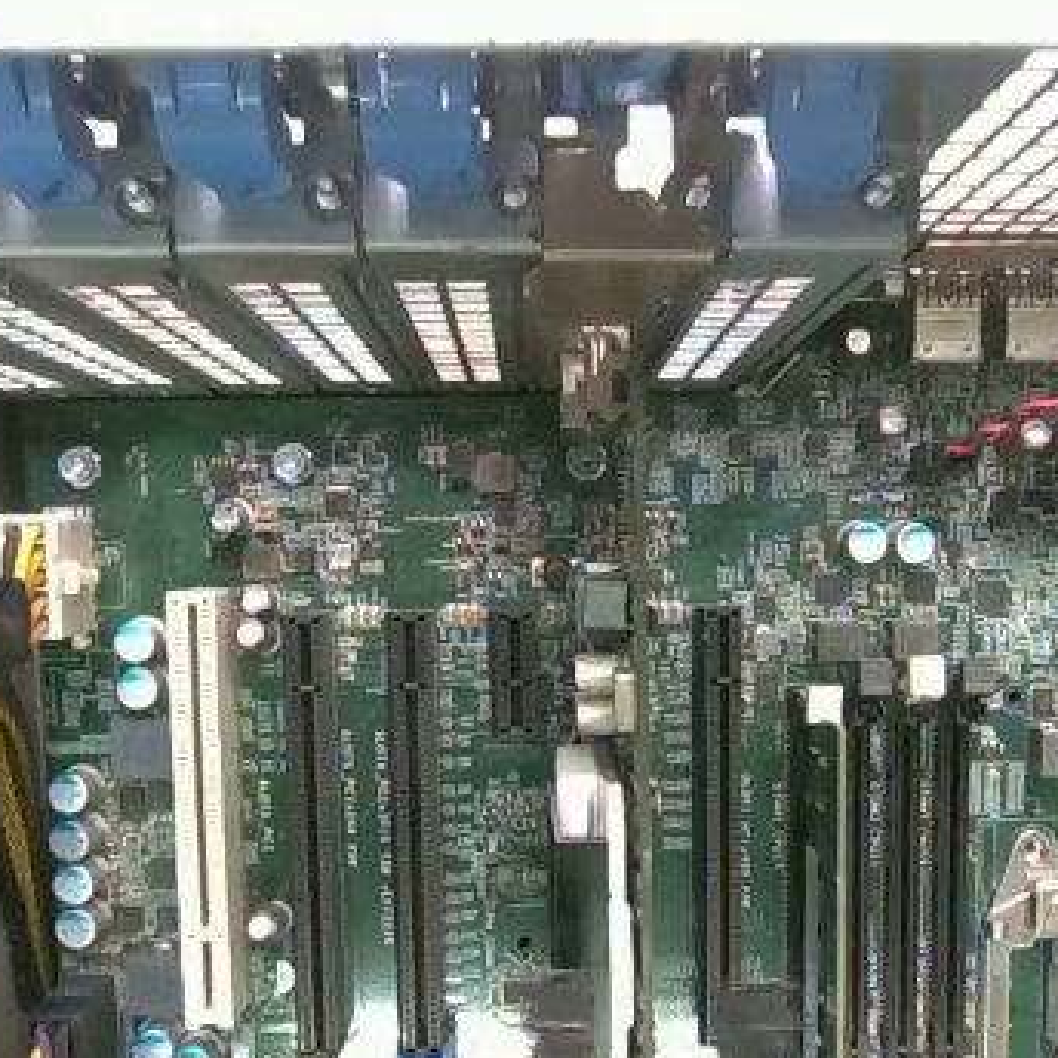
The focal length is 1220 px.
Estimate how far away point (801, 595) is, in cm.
24.7
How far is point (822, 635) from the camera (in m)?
0.244
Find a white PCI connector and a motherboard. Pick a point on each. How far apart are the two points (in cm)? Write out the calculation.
White PCI connector: pixel (201, 619), depth ≈ 22.9 cm
Motherboard: pixel (487, 736), depth ≈ 24.6 cm
Offset across the image ≈ 5.8 cm
Depth offset = 24.6 - 22.9 = 1.7 cm
Total distance = sqrt(offset across the image^2 + depth offset^2) = sqrt(5.8^2 + 1.7^2) = 6.0 cm
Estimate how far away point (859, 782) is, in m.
0.246
